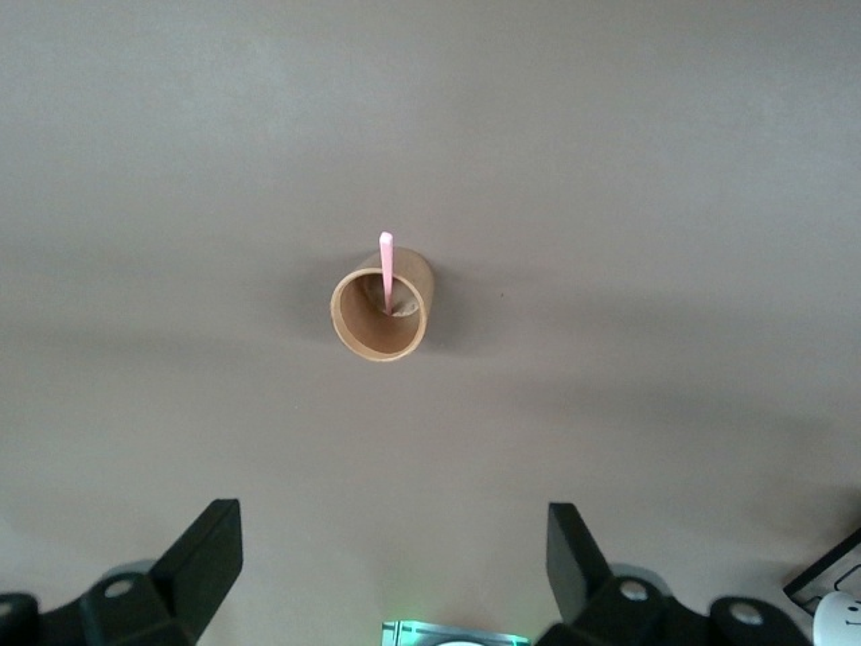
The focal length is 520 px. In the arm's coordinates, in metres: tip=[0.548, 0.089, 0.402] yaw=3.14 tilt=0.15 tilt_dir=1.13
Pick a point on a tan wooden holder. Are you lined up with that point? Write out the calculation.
Tan wooden holder: at (374, 335)
Spot straight below the gripper: (444, 285)
Offset right in the picture ~ -0.062 m
Offset up in the picture ~ -0.031 m
Picture right, in the arm's axes = (cos(yaw), sin(yaw)) = (cos(3.14), sin(3.14)) = (-1.000, 0.002)
Picture up, in the arm's axes = (-sin(yaw), cos(yaw)) = (-0.002, -1.000)
Move = offset right * picture right + offset up * picture up = -0.062 * (-1.000, 0.002) + (-0.031) * (-0.002, -1.000) = (0.062, 0.031) m
New position = tip + move = (0.548, 0.089) + (0.062, 0.031) = (0.610, 0.120) m
Distance to move = sqrt(0.062**2 + 0.031**2) = 0.069 m
Lined up (within 0.02 m)? 0.069 >= 0.02, so no
